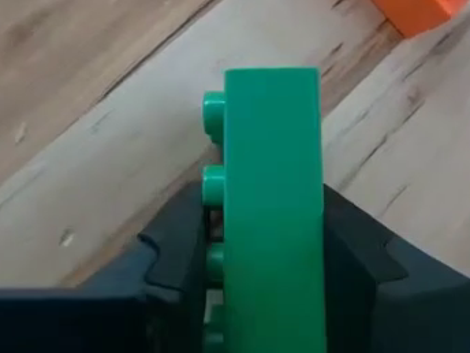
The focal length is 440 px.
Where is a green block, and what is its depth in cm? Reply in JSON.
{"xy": [264, 108], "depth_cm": 8.7}
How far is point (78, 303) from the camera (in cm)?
3.5
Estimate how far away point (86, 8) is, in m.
0.115
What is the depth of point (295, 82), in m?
0.087
